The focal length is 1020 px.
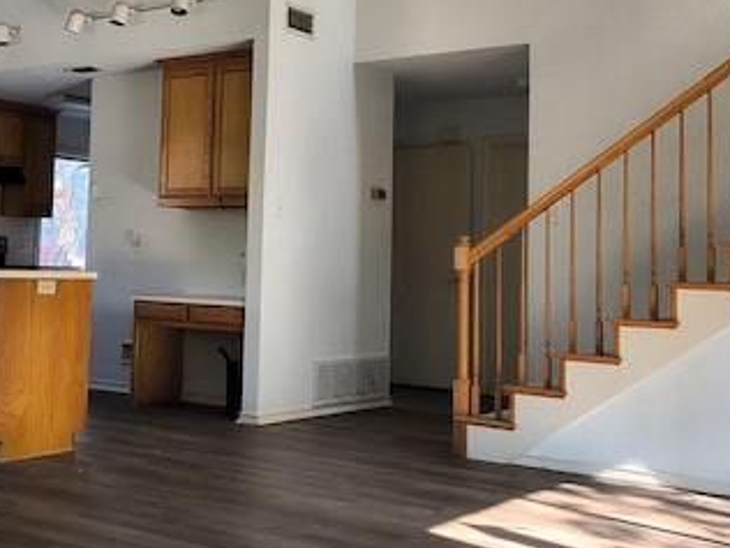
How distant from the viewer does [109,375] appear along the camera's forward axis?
304 inches

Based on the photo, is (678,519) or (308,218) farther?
(308,218)

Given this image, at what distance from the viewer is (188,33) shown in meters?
6.64

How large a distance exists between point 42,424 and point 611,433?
2.70m

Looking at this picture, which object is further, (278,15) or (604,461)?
(278,15)

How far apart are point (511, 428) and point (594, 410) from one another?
0.43 meters

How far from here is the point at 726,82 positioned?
5862 mm

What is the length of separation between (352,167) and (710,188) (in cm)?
258

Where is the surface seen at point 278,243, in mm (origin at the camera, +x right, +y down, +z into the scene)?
(-550, -192, 6438)

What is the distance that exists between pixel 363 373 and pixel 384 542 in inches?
139

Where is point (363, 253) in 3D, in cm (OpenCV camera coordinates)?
(-2, -15, 728)

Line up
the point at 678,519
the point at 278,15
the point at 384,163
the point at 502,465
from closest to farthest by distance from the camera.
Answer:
1. the point at 678,519
2. the point at 502,465
3. the point at 278,15
4. the point at 384,163

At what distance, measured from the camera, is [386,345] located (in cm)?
753

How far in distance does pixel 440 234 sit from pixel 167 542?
5.34 metres

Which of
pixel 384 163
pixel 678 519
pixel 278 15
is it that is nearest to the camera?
pixel 678 519

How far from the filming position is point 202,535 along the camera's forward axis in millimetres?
3677

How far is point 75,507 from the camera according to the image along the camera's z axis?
3.96 m

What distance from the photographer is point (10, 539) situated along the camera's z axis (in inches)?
136

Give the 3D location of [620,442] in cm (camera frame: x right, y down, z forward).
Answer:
(117, 77, 502)

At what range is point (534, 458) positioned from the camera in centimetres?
521

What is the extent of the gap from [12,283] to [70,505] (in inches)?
46.8

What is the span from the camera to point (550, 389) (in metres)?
5.23
